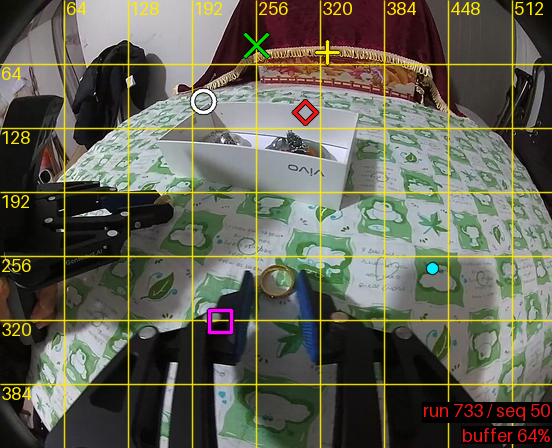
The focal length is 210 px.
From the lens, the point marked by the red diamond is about 19.6cm away.
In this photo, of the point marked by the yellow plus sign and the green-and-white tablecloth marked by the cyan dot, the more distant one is the point marked by the yellow plus sign.
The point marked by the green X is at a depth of 39.0cm.
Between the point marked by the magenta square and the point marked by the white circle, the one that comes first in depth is the point marked by the magenta square.
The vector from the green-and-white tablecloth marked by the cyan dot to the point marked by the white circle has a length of 48.4cm.
